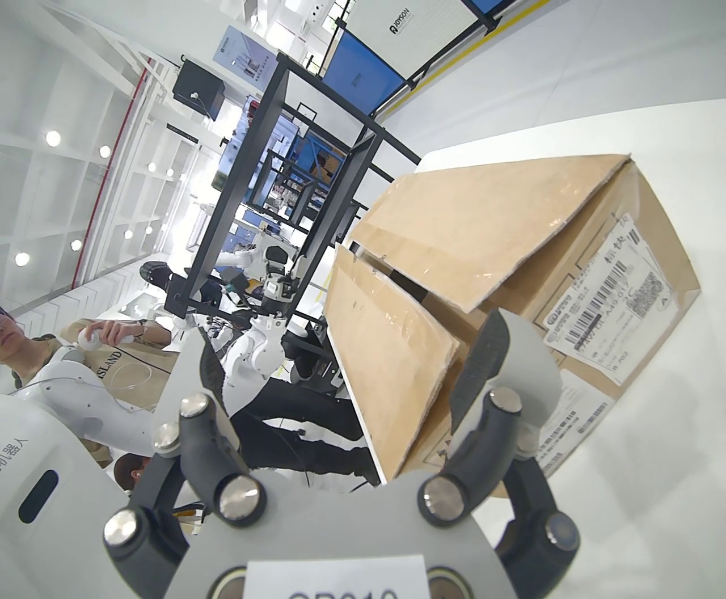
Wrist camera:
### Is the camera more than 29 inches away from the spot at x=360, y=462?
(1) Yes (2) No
(1)

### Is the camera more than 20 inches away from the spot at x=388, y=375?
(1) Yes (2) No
(2)

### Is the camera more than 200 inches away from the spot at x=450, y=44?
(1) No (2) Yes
(1)

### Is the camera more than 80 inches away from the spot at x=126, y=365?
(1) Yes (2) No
(2)

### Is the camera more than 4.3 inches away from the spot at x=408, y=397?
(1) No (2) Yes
(2)

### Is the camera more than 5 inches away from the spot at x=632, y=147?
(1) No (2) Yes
(2)

